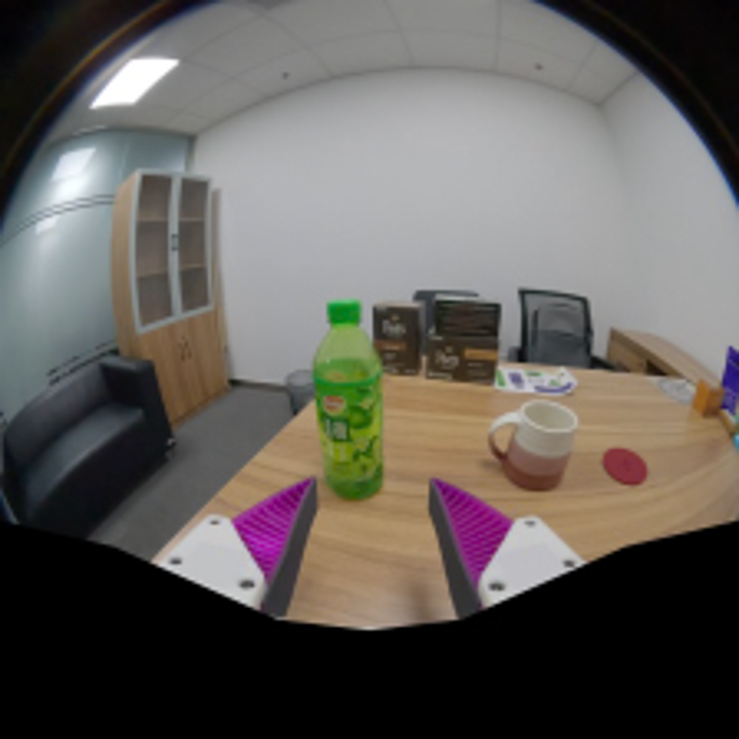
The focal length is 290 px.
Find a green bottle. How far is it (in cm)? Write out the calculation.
Location: (348, 404)
Endpoints: (318, 400), (381, 400)
Apparent size = 381 - 318 = 63 px
Real size ≈ 5.5 cm
Depth = focal length × real size / apparent size = 290 × 5.5 / 63 = 25.3 cm
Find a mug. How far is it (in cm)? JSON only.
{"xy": [532, 440], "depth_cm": 24.9}
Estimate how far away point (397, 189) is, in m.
1.522
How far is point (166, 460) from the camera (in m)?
1.373
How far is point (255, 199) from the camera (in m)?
1.787
